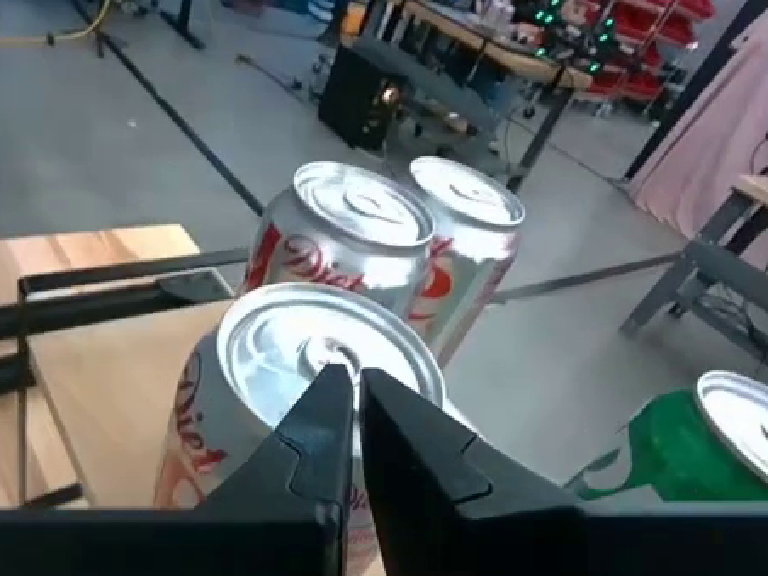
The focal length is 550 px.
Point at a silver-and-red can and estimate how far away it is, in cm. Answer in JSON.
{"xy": [344, 237], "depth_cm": 18.0}
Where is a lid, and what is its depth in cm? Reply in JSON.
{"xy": [367, 204], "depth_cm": 19.8}
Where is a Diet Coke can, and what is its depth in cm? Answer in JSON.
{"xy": [476, 209], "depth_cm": 22.7}
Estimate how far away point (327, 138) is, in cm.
327.4
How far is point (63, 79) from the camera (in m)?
2.805
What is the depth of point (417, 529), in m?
0.069
